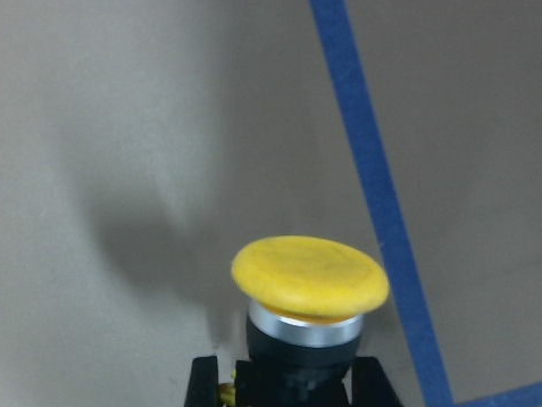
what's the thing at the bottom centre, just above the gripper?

It's a mushroom-shaped object with a yellow top, a silver ring and a black body.

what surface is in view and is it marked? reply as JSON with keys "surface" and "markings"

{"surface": "plain grey, flat", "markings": "blue lines"}

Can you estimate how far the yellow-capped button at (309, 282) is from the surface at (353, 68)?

~0.072 m

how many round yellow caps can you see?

There is one round yellow cap.

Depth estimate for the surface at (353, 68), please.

~0.165 m

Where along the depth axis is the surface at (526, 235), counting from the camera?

~0.180 m

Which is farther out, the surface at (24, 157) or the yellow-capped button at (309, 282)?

the surface at (24, 157)

